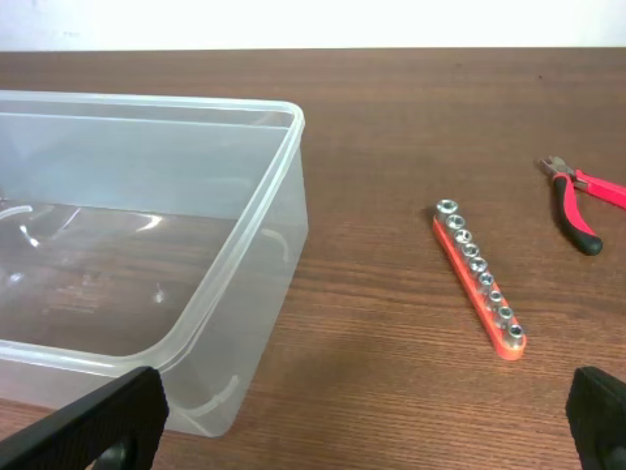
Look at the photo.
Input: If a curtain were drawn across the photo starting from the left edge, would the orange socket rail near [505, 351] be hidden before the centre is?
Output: no
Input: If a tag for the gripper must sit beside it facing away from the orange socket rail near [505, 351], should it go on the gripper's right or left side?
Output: left
